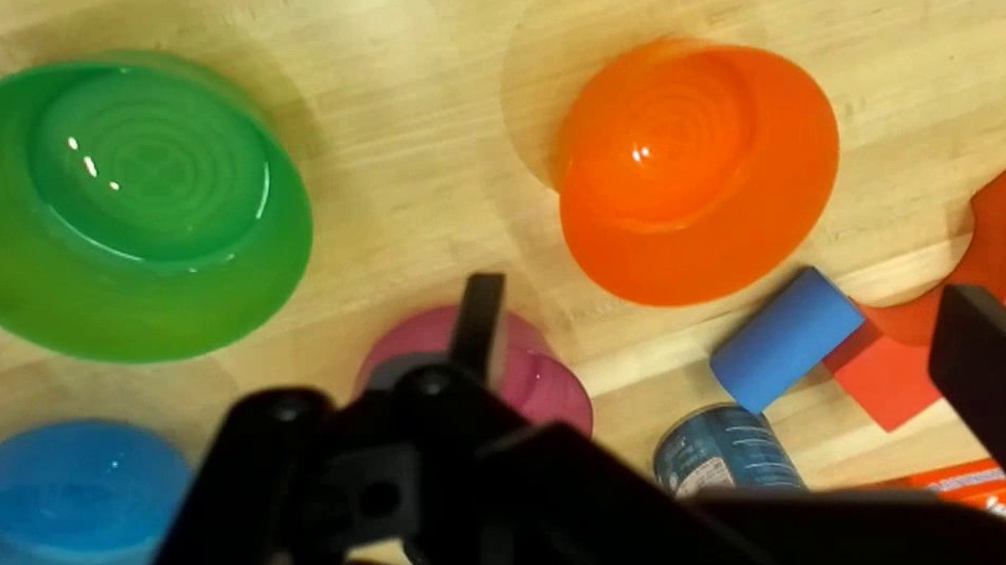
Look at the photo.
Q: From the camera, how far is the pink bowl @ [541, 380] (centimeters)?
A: 37.6 centimeters or so.
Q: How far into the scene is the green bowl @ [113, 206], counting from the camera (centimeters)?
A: 30.4 centimeters or so.
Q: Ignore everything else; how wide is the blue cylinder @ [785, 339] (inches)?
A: It's about 1.6 inches across.
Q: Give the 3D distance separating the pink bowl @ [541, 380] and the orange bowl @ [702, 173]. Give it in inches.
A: 4.9 inches or so.
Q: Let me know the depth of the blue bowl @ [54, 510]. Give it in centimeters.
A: The camera is 37.5 centimeters from the blue bowl @ [54, 510].
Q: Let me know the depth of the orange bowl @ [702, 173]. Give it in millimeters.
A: 363 millimeters from the camera.
